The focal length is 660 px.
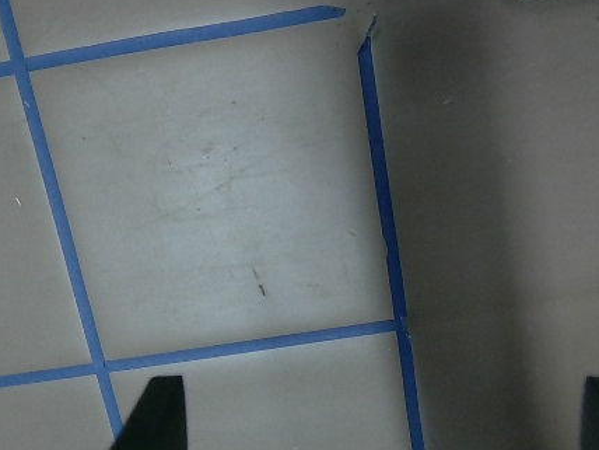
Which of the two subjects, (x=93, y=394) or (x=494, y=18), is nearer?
(x=494, y=18)

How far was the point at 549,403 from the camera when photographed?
544mm

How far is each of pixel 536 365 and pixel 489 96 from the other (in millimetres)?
225

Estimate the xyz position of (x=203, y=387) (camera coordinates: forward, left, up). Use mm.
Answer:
(554, 79, -133)

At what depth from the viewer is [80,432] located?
0.57m

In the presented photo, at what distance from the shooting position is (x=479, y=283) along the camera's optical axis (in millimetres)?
512

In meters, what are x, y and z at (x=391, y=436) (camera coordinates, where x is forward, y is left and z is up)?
(0.562, -0.078, -0.178)

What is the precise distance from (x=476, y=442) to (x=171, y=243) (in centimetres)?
30.4

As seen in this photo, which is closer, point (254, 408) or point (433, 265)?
point (433, 265)

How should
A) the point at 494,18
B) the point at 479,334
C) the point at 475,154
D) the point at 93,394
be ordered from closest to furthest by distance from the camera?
the point at 494,18, the point at 475,154, the point at 479,334, the point at 93,394

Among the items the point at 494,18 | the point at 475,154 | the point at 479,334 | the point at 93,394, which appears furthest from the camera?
the point at 93,394

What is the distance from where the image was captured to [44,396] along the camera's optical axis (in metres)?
0.56

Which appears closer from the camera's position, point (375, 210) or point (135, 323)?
point (375, 210)

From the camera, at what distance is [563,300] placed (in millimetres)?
513

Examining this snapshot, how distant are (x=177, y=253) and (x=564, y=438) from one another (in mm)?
357

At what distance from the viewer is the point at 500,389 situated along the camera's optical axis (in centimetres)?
54.2

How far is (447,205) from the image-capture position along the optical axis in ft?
1.61

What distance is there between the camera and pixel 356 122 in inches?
18.70

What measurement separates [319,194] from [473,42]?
15.7 cm

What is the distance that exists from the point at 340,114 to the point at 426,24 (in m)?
0.09

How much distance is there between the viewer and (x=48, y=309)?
53.7 cm

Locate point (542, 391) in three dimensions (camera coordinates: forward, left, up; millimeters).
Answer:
(541, -200, -137)

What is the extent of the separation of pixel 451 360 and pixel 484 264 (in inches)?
3.44
